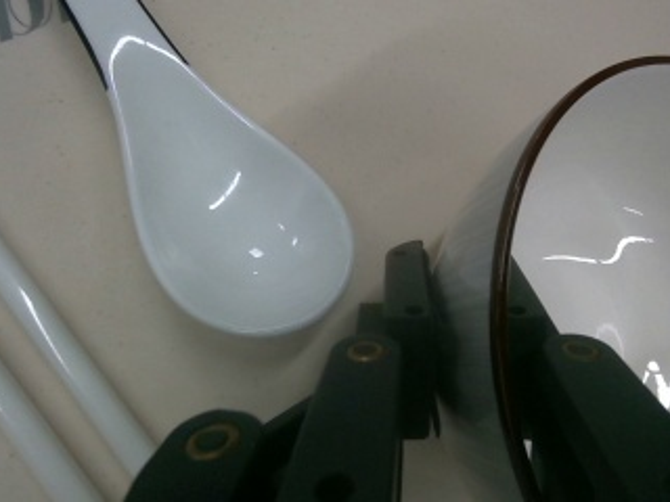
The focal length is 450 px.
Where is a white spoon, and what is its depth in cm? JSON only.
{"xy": [241, 220], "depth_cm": 10.9}
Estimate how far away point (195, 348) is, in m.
0.107
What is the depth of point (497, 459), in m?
0.070
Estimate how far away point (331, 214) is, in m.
0.111
